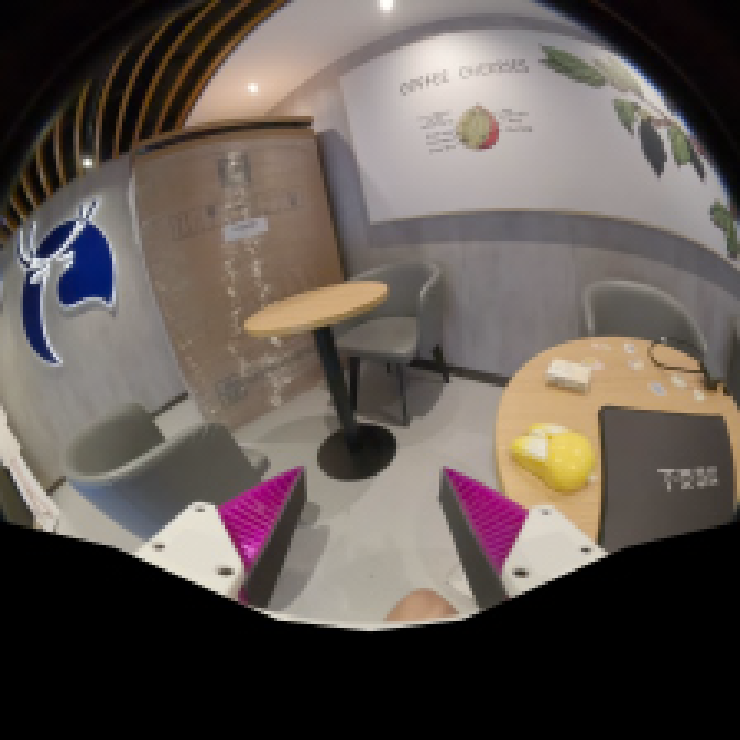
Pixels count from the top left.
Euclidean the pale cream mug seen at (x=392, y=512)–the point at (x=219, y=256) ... pale cream mug not found
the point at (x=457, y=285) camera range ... 5.1 feet
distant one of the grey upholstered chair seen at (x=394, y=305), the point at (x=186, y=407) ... the point at (x=186, y=407)
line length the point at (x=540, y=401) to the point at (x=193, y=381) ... 5.6 feet
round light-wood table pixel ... (x=546, y=414)
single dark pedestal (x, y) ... (x=341, y=384)
